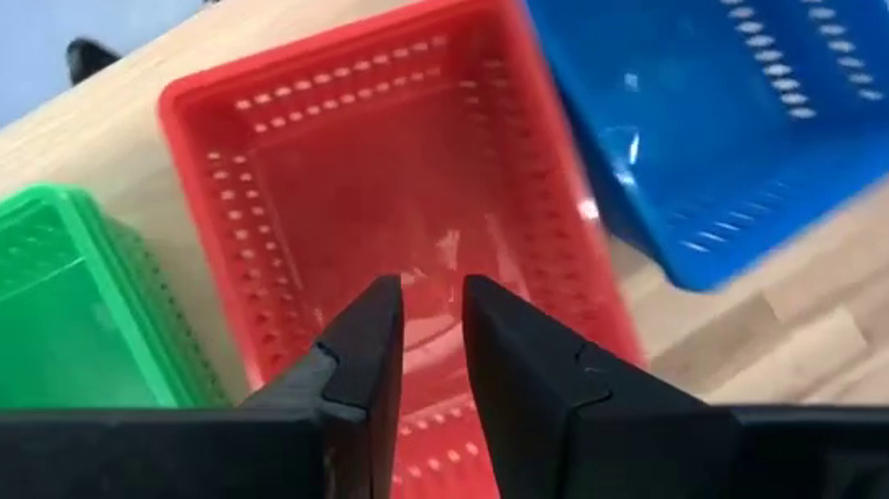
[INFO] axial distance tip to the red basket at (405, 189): 12.3cm
